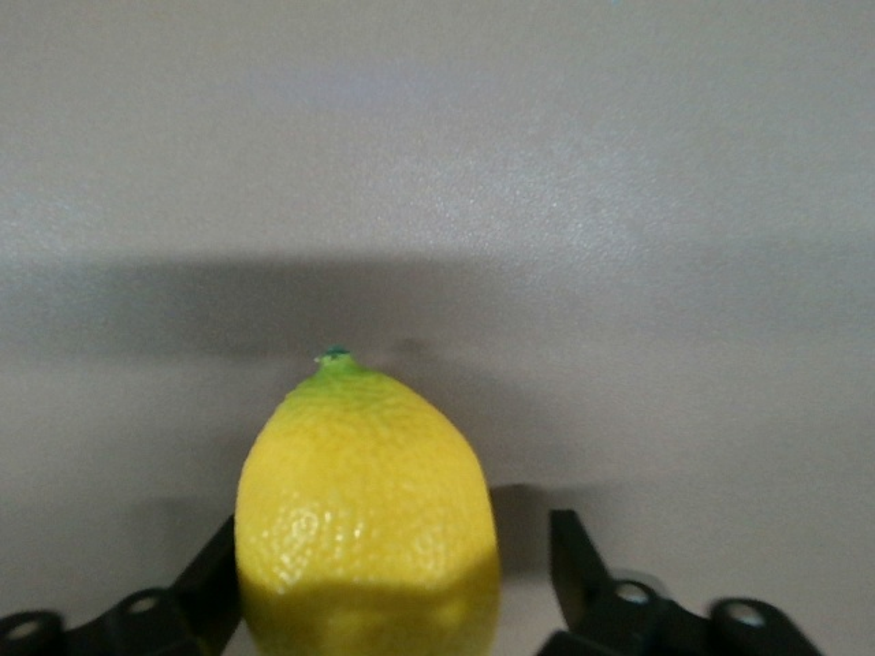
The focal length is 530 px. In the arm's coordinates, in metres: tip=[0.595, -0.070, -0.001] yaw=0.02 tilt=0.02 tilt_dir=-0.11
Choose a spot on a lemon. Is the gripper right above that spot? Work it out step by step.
Lemon: at (362, 514)
Spot straight below the gripper: (406, 522)
Gap right in the image ≈ -0.006 m
Gap up in the image ≈ 0.027 m
Image right, in the arm's axes = (cos(yaw), sin(yaw)) = (cos(0.02), sin(0.02)) = (1.000, 0.020)
Image up, in the arm's axes = (-sin(yaw), cos(yaw)) = (-0.020, 1.000)
Move = gap right × image right + gap up × image up = -0.006 × (1.000, 0.020) + 0.027 × (-0.020, 1.000) = (-0.007, 0.027) m
Target = tip + move = (0.595, -0.070) + (-0.007, 0.027) = (0.588, -0.043) m
Distance to move = √((-0.007)² + 0.027²) = 0.028 m
Lined up (within 0.02 m)? 0.028 ≥ 0.02, so no
